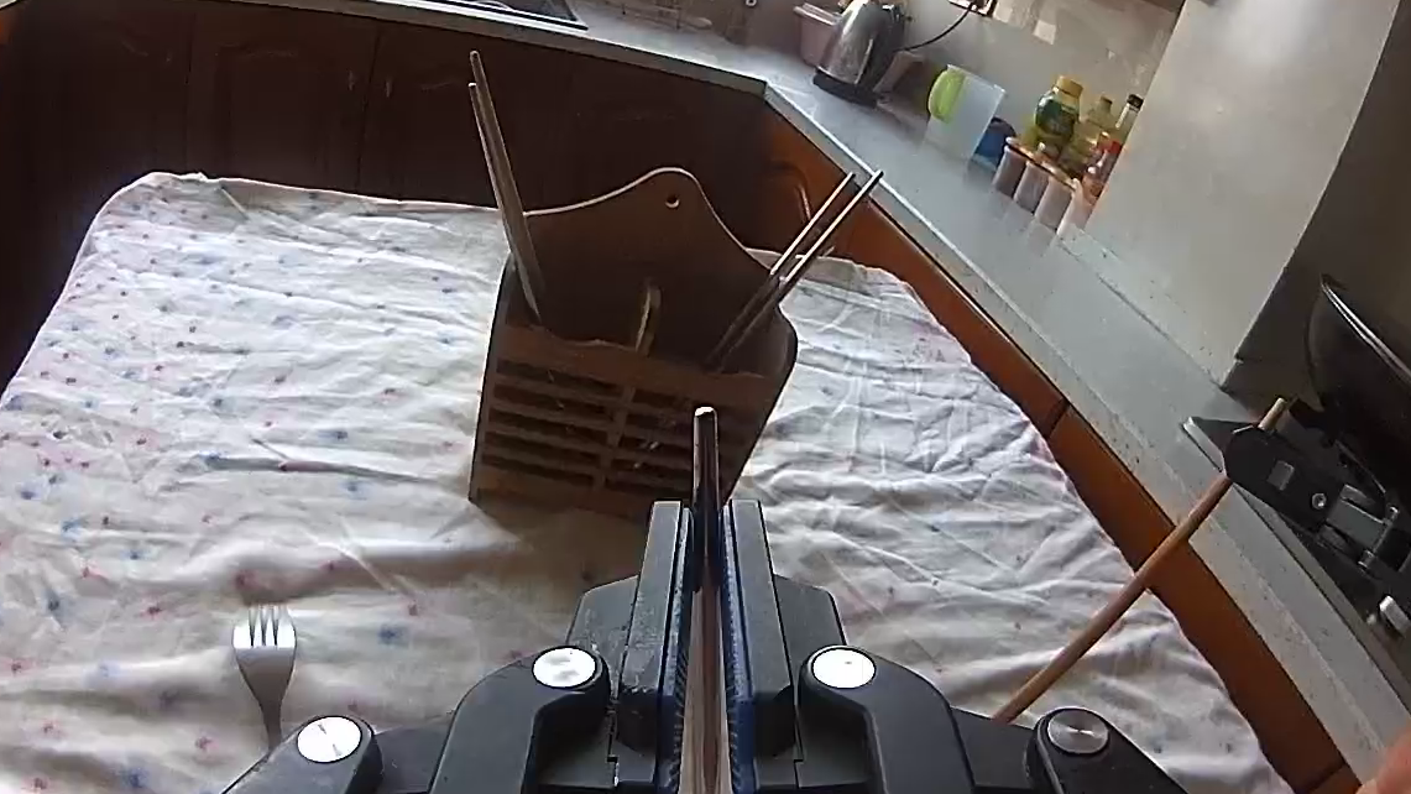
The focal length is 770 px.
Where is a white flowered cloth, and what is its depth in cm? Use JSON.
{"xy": [241, 402], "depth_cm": 39.1}
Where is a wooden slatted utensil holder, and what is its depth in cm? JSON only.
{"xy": [585, 413], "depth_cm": 37.7}
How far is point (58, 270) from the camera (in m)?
1.141
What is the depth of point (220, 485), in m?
0.338
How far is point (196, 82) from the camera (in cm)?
108.3
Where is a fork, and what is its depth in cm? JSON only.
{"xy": [262, 637], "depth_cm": 27.3}
